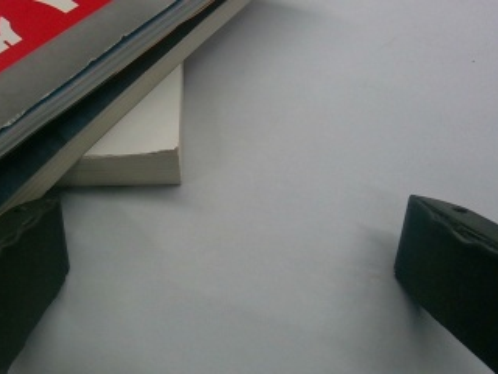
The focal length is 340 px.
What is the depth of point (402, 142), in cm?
11.5
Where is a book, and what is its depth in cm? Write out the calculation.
Pixel: (133, 158)
Opposite edges: (118, 124), (173, 183)
Size in pixels = √((173 - 118)² + (183 - 124)²) = 81 px
True size ≈ 2.4 cm
Depth = focal length · true size / size in pixels = 340 · 2.4 / 81 = 10.1 cm
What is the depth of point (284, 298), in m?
0.09
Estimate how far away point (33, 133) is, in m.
0.08
